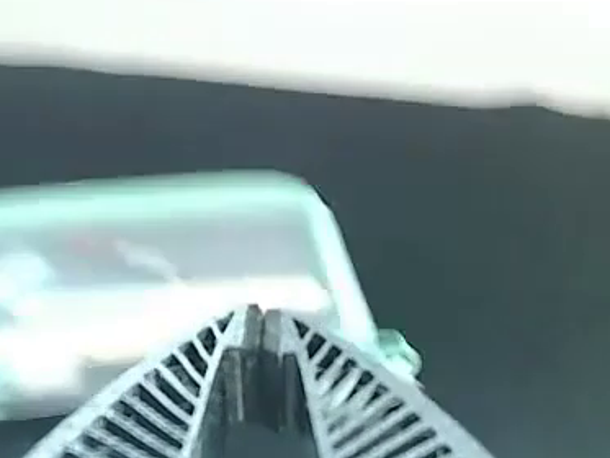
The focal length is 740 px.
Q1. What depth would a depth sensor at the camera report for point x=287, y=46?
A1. 531 mm.

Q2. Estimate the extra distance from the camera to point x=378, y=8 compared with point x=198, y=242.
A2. 127 mm.

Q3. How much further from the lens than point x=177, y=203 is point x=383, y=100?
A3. 94 mm.

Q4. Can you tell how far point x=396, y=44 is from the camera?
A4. 528 mm.

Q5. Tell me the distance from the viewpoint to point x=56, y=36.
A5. 540 mm.

